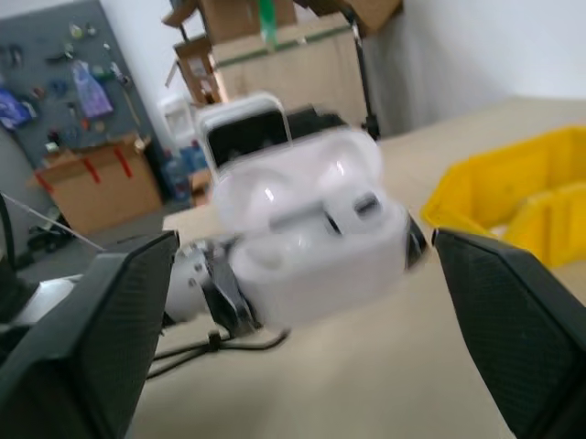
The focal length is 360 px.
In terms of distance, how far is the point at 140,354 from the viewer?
2.90 inches

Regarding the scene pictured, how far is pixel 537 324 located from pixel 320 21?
1.015m

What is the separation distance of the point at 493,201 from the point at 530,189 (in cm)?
5.1

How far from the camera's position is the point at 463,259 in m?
0.087

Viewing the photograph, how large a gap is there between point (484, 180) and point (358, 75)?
2.323ft

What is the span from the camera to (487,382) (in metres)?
0.077

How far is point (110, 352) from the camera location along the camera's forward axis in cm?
6.2

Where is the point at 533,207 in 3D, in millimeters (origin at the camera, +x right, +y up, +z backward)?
(201, 8, -291)

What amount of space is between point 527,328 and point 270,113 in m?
0.152

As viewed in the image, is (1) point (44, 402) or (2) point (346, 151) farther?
(2) point (346, 151)

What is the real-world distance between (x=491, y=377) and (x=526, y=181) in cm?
42.1

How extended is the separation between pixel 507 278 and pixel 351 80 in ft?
3.385

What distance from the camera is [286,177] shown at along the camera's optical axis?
0.133 meters

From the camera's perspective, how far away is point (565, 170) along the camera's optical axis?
0.419 meters

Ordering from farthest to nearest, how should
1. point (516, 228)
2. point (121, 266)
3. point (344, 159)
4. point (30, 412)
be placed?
point (516, 228) > point (344, 159) > point (121, 266) > point (30, 412)

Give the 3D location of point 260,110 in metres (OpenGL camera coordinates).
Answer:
(-0.014, 0.056, -0.187)

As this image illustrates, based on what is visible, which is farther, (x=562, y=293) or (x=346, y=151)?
(x=346, y=151)

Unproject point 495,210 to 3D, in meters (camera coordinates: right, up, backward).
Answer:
(0.244, 0.008, -0.418)

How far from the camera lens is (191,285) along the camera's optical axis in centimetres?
25.8

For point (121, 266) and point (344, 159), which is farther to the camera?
point (344, 159)

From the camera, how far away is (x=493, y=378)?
0.245ft

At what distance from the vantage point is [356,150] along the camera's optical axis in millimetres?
125

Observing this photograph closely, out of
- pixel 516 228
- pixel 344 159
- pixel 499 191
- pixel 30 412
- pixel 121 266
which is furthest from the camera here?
pixel 499 191
